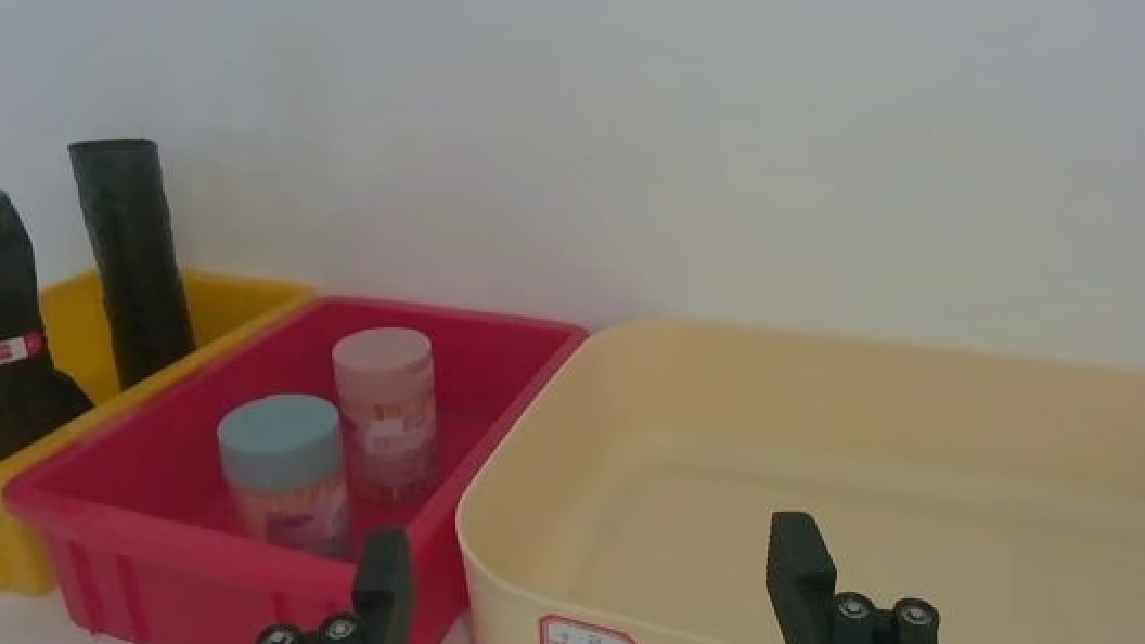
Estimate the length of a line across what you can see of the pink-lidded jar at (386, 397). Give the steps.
Real size ≈ 9.0 cm
Opposite edges: (379, 328), (398, 502)
Apparent size = sqrt((398 - 379)^2 + (502 - 328)^2) = 175 px
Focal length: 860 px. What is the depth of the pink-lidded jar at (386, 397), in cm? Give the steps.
Distance from the camera = focal length * real size / apparent size = 860 * 9.0 / 175 = 44.2 cm
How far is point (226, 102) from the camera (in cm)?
52.1
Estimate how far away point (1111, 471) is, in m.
0.424
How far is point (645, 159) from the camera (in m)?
0.455
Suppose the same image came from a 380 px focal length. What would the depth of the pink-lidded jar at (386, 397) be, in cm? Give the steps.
Distance from the camera = focal length * real size / apparent size = 380 * 9.0 / 175 = 19.5 cm
